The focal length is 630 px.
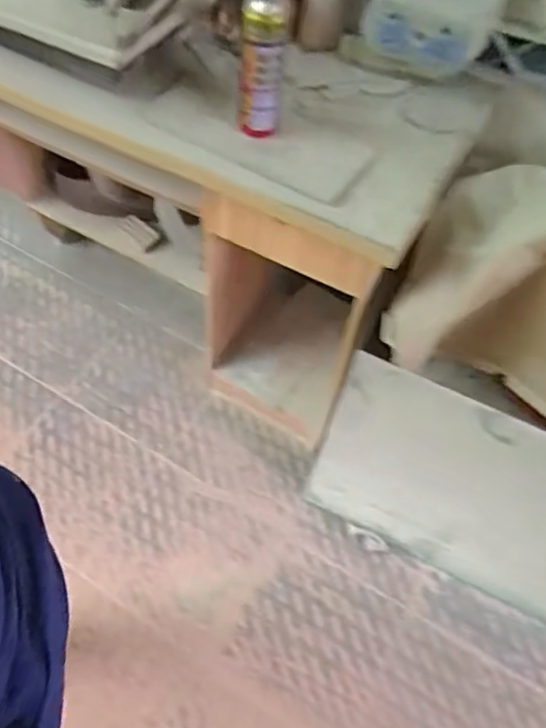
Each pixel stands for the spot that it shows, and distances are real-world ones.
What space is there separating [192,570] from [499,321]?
0.787 meters

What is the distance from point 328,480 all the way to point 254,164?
0.695 meters

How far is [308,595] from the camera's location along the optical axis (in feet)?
4.383

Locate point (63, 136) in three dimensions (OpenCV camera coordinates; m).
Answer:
(-0.373, -0.404, 1.092)

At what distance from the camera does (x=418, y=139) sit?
1.053 m

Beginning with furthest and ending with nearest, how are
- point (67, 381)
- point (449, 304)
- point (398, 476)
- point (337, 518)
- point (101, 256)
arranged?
1. point (101, 256)
2. point (67, 381)
3. point (337, 518)
4. point (398, 476)
5. point (449, 304)

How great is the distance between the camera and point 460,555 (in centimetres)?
132.3

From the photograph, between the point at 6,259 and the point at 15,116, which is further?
the point at 6,259

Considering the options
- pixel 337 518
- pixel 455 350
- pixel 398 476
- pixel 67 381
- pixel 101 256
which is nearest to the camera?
pixel 455 350

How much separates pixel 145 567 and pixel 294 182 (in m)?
0.854

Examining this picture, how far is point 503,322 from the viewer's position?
104.7 centimetres

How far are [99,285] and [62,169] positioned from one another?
35.8 cm

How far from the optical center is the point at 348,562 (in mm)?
1398

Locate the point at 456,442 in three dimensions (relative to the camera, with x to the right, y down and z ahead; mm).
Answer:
(302, 131, 1085)

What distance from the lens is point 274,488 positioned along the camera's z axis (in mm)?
1464

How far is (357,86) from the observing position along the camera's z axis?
114.6cm

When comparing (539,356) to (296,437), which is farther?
(296,437)

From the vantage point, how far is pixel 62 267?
1.813 metres

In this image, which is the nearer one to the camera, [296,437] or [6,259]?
[296,437]

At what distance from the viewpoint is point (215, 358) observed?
1.654 m

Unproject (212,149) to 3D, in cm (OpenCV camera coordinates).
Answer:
(-10.1, -34.9, 102.1)

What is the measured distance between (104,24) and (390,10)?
1.482 feet

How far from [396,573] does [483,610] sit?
0.185m
